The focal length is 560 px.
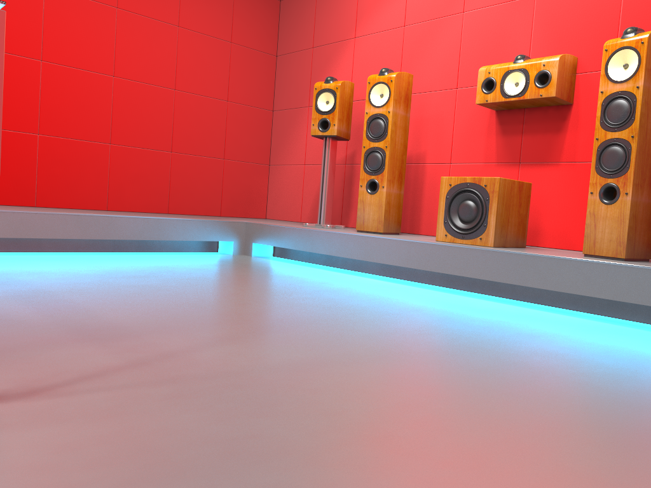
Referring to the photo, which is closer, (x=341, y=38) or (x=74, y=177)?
(x=74, y=177)

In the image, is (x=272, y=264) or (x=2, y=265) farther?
(x=272, y=264)

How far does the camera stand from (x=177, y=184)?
4.63m

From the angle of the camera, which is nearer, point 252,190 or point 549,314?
point 549,314

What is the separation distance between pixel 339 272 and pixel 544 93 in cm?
155

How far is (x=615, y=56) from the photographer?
101 inches

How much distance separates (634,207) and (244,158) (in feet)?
11.0

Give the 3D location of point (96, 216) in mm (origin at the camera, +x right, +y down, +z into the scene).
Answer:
(-1384, -167, 3406)

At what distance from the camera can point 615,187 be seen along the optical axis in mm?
2537

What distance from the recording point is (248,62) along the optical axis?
4989 mm

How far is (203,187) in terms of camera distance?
480 cm

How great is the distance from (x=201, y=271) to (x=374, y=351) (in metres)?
1.68

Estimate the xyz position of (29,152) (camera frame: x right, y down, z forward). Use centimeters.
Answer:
(-202, -62, 385)

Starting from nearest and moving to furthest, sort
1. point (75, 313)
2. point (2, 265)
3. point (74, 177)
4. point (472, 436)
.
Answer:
1. point (472, 436)
2. point (75, 313)
3. point (2, 265)
4. point (74, 177)

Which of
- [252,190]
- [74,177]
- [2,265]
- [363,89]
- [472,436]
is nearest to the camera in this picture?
[472,436]

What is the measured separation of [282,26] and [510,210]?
123 inches

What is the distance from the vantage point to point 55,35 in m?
3.89

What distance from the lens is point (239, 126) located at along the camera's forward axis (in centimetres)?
498

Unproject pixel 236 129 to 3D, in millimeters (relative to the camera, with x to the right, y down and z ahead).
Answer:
(-786, -1005, 4964)

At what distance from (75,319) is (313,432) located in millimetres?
1031

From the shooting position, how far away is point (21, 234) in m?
3.14

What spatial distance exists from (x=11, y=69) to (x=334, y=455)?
3.83m

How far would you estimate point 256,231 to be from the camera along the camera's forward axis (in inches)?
160
